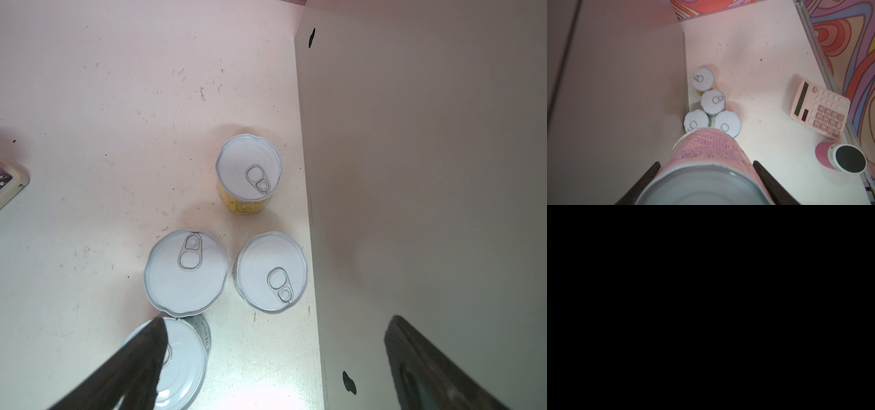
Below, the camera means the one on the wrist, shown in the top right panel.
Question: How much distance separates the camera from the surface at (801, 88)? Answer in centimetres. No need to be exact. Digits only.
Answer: 32

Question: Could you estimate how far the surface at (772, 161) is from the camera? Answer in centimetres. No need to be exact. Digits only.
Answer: 33

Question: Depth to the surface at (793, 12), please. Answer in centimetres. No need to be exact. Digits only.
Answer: 43

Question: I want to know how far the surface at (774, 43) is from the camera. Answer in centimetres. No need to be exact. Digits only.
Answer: 42

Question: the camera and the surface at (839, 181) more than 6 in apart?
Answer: Yes

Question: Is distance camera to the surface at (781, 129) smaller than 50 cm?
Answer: Yes

